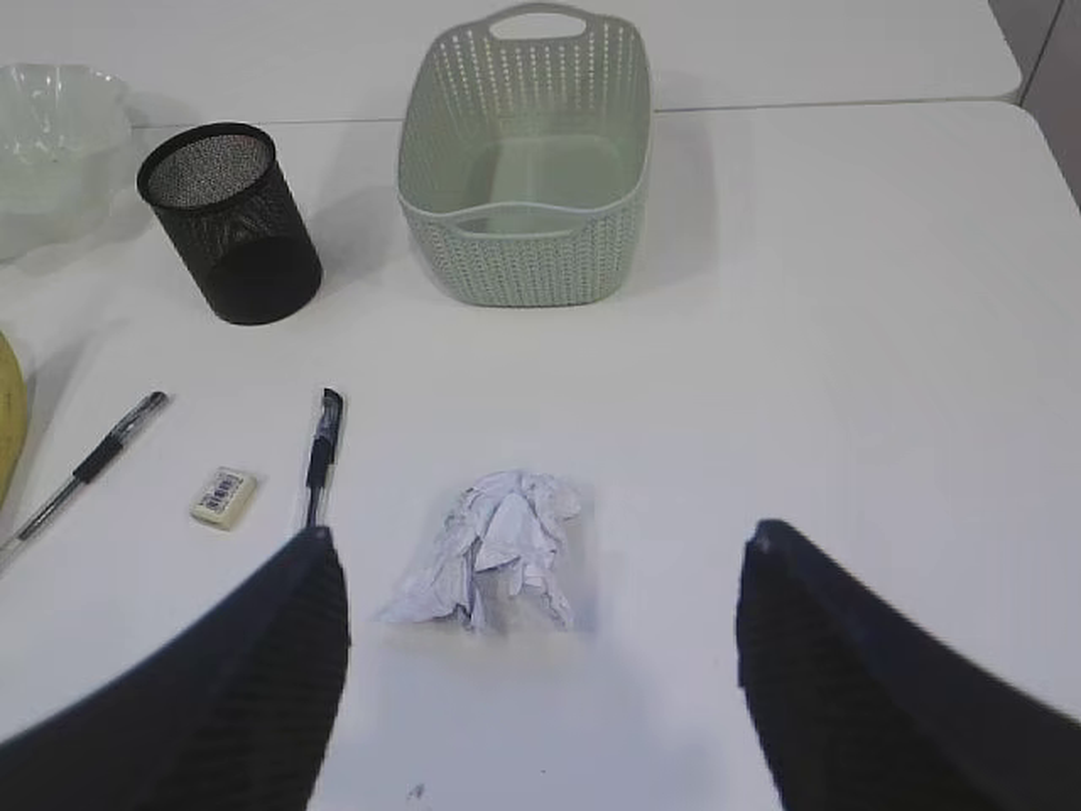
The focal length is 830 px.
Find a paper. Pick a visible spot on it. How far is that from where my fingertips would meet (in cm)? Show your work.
Where the fingertips would meet: at (536, 547), depth: about 12.1 cm
Paper: at (504, 531), depth: about 40.1 cm
Ahead = object depth - fingertip depth = 40.1 - 12.1 = 28.0 cm
Right of the fingertips: about -1.8 cm
Down from the fingertips: about 5.1 cm
Total distance = sqrt(ahead^2 + right^2 + down^2) = sqrt(28.0^2 + (-1.8)^2 + 5.1^2) = 28.5 cm
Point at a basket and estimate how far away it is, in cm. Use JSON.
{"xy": [524, 159], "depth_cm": 63.1}
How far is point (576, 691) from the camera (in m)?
0.392
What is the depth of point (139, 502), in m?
0.481
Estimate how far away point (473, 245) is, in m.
0.483
